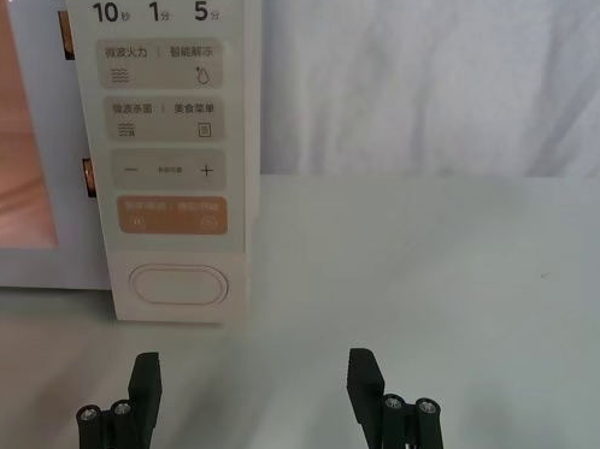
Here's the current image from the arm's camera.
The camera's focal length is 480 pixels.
Estimate depth: the orange key. In centimeters, please.
Answer:
25.3 centimeters
Longest side of the button — how long in centimeters?
Answer:
5.7 centimeters
What's the spatial distance between the button seen at column 178, row 285 and the orange key seen at column 174, row 216 in centimeters?
Answer:
4.6 centimeters
